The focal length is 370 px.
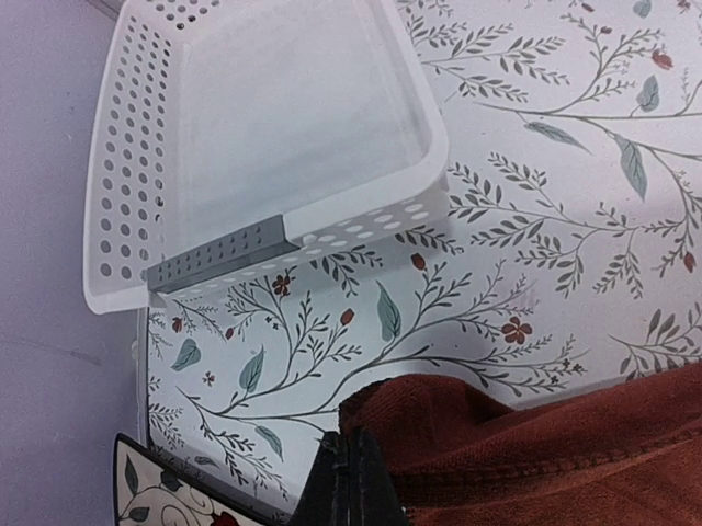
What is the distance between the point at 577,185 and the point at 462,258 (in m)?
0.08

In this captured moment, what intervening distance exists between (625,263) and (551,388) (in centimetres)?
7.5

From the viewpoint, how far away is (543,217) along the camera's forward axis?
0.581 feet

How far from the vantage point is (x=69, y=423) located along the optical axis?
0.25 metres

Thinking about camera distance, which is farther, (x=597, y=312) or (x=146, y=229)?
(x=146, y=229)

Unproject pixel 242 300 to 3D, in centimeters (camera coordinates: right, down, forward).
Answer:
(-6.8, 2.8, 23.6)

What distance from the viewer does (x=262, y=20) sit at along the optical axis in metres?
0.28

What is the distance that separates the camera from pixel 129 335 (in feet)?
1.06

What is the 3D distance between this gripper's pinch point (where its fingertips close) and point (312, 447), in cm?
12.7

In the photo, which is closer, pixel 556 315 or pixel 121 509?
pixel 556 315

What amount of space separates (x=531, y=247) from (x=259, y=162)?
7.13 inches

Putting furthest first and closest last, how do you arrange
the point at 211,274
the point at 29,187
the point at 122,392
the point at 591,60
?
1. the point at 122,392
2. the point at 29,187
3. the point at 591,60
4. the point at 211,274

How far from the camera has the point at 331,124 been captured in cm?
23.1

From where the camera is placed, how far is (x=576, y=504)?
0.13m

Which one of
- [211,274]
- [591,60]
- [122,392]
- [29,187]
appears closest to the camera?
[211,274]

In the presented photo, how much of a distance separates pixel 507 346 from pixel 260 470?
170 millimetres

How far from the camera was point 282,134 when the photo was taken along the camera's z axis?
0.24 meters

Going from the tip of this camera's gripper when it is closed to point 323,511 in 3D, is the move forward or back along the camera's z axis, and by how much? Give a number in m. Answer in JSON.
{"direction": "back", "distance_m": 0.035}

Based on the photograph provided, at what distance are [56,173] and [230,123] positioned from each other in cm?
17.1

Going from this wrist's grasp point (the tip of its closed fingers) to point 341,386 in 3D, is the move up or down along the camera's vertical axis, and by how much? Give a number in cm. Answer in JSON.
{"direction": "down", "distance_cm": 2.1}

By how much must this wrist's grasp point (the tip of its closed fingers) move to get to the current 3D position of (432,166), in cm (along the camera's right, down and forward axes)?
(2.7, -8.2, 2.4)

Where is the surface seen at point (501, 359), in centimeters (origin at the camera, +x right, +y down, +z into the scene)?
(7.8, 5.2, 17.4)

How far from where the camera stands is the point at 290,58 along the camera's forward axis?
25.7 cm

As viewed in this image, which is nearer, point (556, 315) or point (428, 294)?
point (556, 315)

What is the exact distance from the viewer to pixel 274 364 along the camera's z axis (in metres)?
0.22

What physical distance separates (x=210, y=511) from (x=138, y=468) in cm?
8.1

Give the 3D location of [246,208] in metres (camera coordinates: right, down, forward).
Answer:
(-0.068, -0.033, 0.245)
